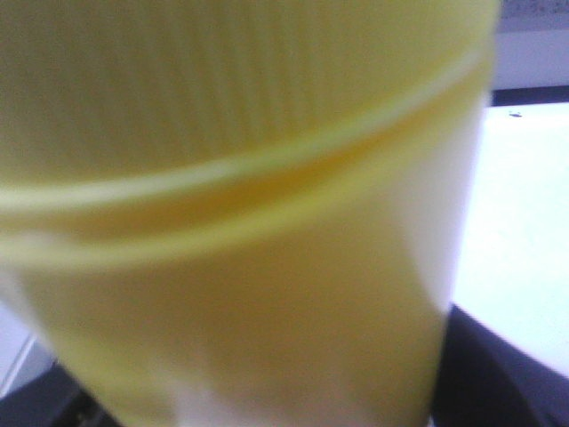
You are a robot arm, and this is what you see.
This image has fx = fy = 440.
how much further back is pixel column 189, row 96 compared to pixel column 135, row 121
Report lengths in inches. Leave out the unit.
1.5
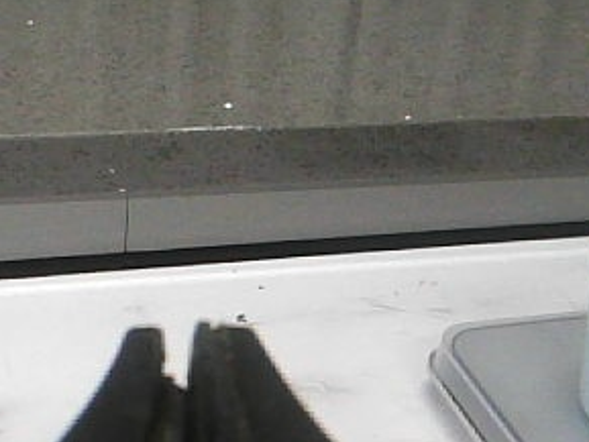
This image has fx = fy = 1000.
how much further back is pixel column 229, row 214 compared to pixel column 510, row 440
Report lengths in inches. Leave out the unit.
6.2
